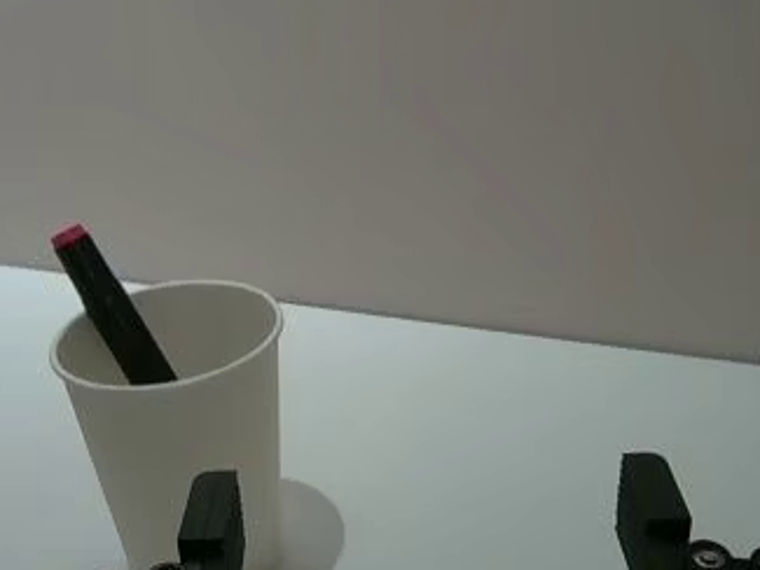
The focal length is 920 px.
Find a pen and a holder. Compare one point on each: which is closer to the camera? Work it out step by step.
Pen: pixel (111, 304), depth ≈ 37.2 cm
Holder: pixel (174, 419), depth ≈ 32.4 cm
Comparison: 32.4 < 37.2
Closer: holder
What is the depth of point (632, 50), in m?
0.485
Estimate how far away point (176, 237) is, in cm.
64.8
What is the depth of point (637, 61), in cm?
48.7
